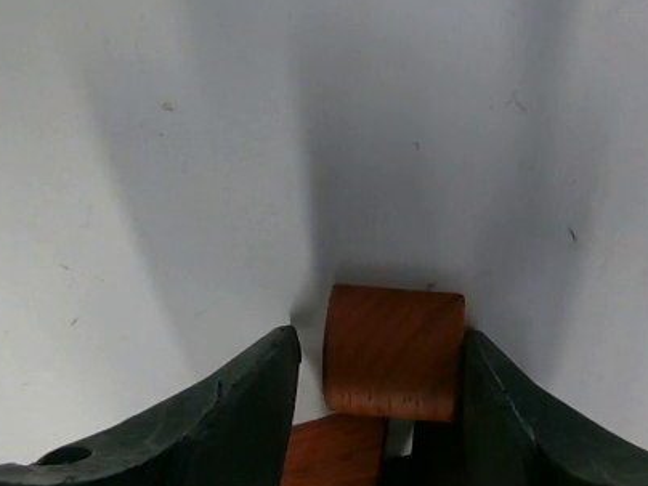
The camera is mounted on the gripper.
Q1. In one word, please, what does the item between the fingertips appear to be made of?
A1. Wood

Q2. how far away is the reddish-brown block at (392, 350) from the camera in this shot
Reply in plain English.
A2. Measured from the camera, the reddish-brown block at (392, 350) is 131 millimeters away.

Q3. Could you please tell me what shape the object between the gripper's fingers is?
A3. It is a roughly square block with slightly rounded edges.

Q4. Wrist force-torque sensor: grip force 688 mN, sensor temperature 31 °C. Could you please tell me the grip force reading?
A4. It is 688 mN.

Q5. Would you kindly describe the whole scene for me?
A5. Two dark gripper fingers reach in from the bottom of the view, with a reddish-brown piece between their tips and another similarly coloured piece just below it. Behind them is a pale grey-white surface with soft shadows and a few small dark specks.

